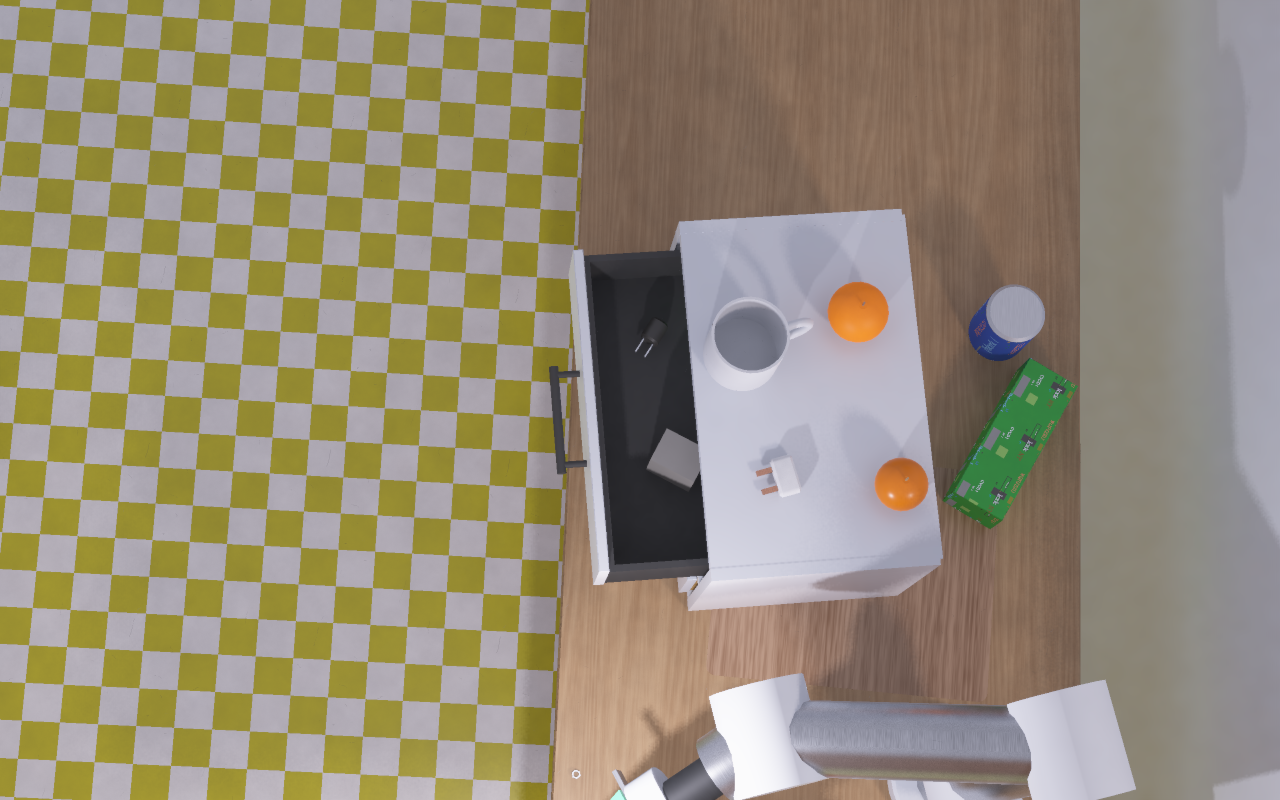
Is the mug more than 0.2m wide, edge to edge? Write 1 for yes and 0 for no.

0

Before I do anything, I need to know how wide the can is.

~0.07m

Determine whether the box @ (1010, 443) is wider than 0.1m. Write 1 for yes and 0 for no.

0

What does the box @ (1010, 443) measure lengthwise?

~0.21m

In this picture, how far from the camera is the can?

~2.88m

